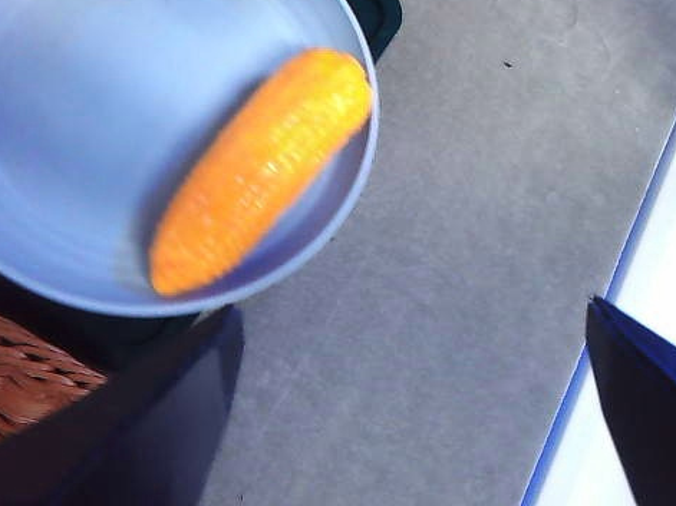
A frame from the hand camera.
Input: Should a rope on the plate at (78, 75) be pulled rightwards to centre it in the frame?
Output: Yes
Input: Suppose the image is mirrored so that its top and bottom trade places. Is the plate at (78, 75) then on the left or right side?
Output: Left
